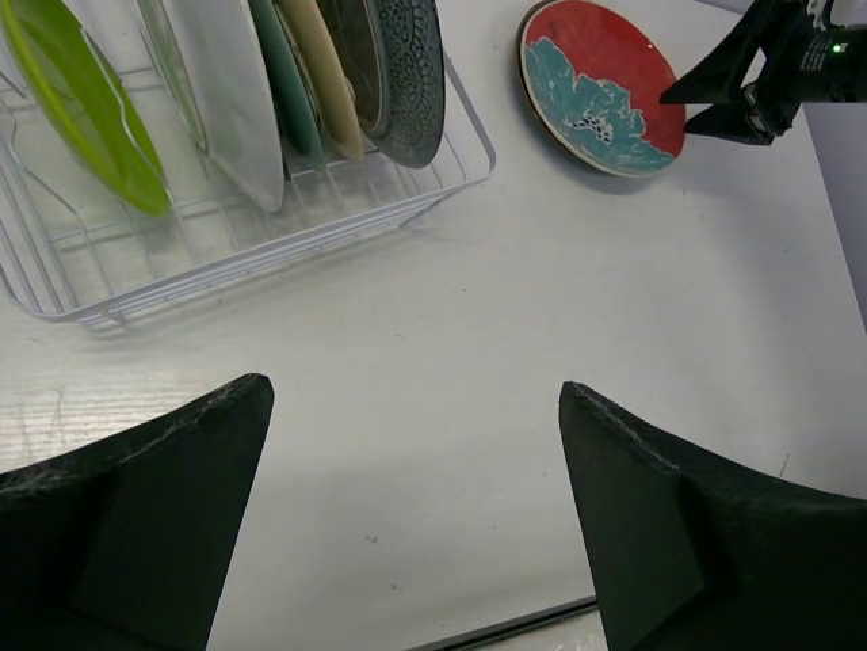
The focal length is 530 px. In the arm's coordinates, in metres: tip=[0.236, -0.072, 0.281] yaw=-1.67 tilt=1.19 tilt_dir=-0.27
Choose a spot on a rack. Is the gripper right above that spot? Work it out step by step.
Rack: at (86, 258)
Where the gripper would land: (281, 445)
Offset right in the picture: about -0.144 m
Offset up in the picture: about 0.122 m
Picture right, in the arm's axes = (cos(yaw), sin(yaw)) = (cos(-1.67), sin(-1.67)) = (-0.099, -0.995)
Picture up, in the arm's axes = (-sin(yaw), cos(yaw)) = (0.995, -0.099)
Move = offset right * picture right + offset up * picture up = -0.144 * (-0.099, -0.995) + 0.122 * (0.995, -0.099) = (0.136, 0.131) m
Target = tip + move = (0.236, -0.072) + (0.136, 0.131) = (0.372, 0.059) m
Length of the move = sqrt(0.136^2 + 0.131^2) = 0.189 m
Lined up (within 0.02 m)? 0.189 >= 0.02, so no
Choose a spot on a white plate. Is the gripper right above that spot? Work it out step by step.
White plate: at (214, 30)
Where the gripper would land: (281, 445)
Offset right in the picture: about -0.071 m
Offset up in the picture: about 0.175 m
Picture right, in the arm's axes = (cos(yaw), sin(yaw)) = (cos(-1.67), sin(-1.67)) = (-0.099, -0.995)
Picture up, in the arm's axes = (-sin(yaw), cos(yaw)) = (0.995, -0.099)
Move = offset right * picture right + offset up * picture up = -0.071 * (-0.099, -0.995) + 0.175 * (0.995, -0.099) = (0.181, 0.053) m
Target = tip + move = (0.236, -0.072) + (0.181, 0.053) = (0.417, -0.019) m
Length of the move = sqrt(0.181^2 + 0.053^2) = 0.189 m
Lined up (within 0.02 m)? 0.189 >= 0.02, so no
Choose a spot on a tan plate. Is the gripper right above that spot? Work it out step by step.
Tan plate: at (305, 21)
Where the gripper would land: (281, 445)
Offset right in the picture: about -0.026 m, after correcting for the viewing angle (in raw pixels, the point is right of the landing spot)
Offset up in the picture: about 0.246 m
Picture right, in the arm's axes = (cos(yaw), sin(yaw)) = (cos(-1.67), sin(-1.67)) = (-0.099, -0.995)
Picture up, in the arm's axes = (-sin(yaw), cos(yaw)) = (0.995, -0.099)
Move = offset right * picture right + offset up * picture up = -0.026 * (-0.099, -0.995) + 0.246 * (0.995, -0.099) = (0.247, 0.002) m
Target = tip + move = (0.236, -0.072) + (0.247, 0.002) = (0.483, -0.070) m
Length of the move = sqrt(0.247^2 + 0.002^2) = 0.247 m
Lined up (within 0.02 m)? 0.247 >= 0.02, so no
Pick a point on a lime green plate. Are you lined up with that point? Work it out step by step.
Lime green plate: at (76, 88)
Where the gripper would land: (281, 445)
Offset right in the picture: about -0.146 m
Offset up in the picture: about 0.193 m
Picture right, in the arm's axes = (cos(yaw), sin(yaw)) = (cos(-1.67), sin(-1.67)) = (-0.099, -0.995)
Picture up, in the arm's axes = (-sin(yaw), cos(yaw)) = (0.995, -0.099)
Move = offset right * picture right + offset up * picture up = -0.146 * (-0.099, -0.995) + 0.193 * (0.995, -0.099) = (0.206, 0.126) m
Target = tip + move = (0.236, -0.072) + (0.206, 0.126) = (0.442, 0.054) m
Length of the move = sqrt(0.206^2 + 0.126^2) = 0.241 m
Lined up (within 0.02 m)? 0.241 >= 0.02, so no
